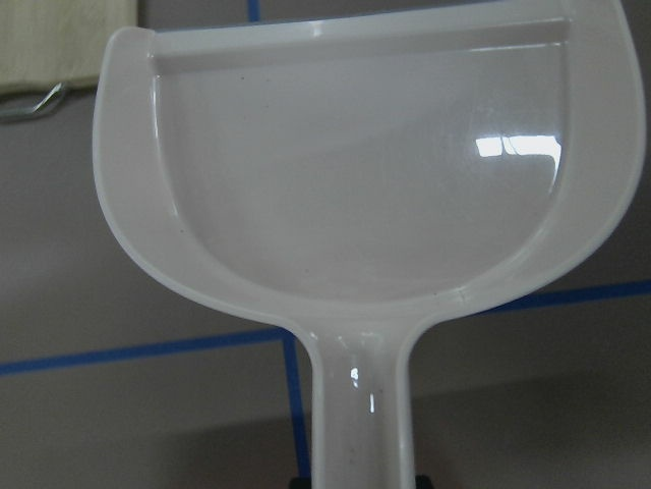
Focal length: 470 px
(1) Depth to the spot at (629, 366), please. Give it in cm. Answer in JSON.
Solution: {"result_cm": 35.1}
(2) Depth to the spot at (390, 213), please. Give it in cm. Answer in JSON.
Solution: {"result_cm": 21.2}
(3) Depth to the spot at (166, 84), please. Give it in cm. Answer in JSON.
Solution: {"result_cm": 23.7}
(4) Depth to the spot at (221, 131), please. Give it in cm. Answer in JSON.
Solution: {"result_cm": 23.1}
(5) Depth to the spot at (99, 377), please. Give it in cm. Answer in JSON.
Solution: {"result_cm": 40.8}
(6) Depth to the spot at (613, 364), please. Give it in cm. Answer in JSON.
Solution: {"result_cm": 35.2}
